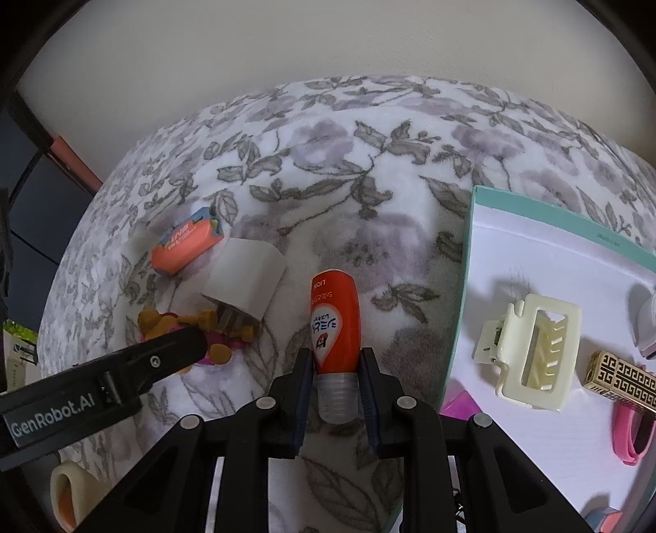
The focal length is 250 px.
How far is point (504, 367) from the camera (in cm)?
9.0
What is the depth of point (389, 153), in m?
0.179
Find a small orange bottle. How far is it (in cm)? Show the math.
Location: (335, 306)
Opposite edges: (313, 346), (360, 346)
Size in the image = 360 - 313 = 47 px
True size ≈ 2.2 cm
Depth = focal length × true size / size in the image = 250 × 2.2 / 47 = 11.7 cm
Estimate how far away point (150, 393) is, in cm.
15.1
